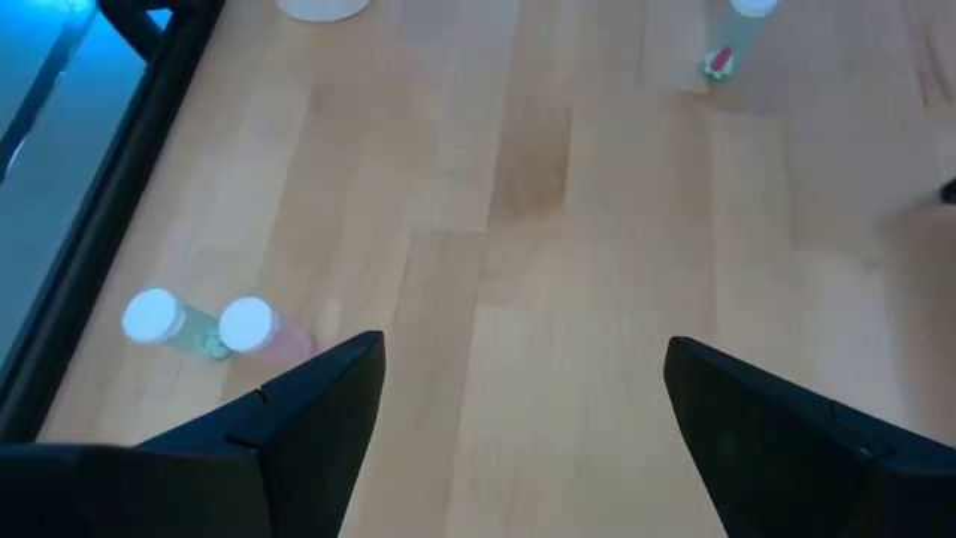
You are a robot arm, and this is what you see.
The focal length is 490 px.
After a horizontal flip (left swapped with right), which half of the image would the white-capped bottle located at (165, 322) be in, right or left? Right.
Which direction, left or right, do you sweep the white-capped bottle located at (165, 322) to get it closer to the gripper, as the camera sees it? Right.
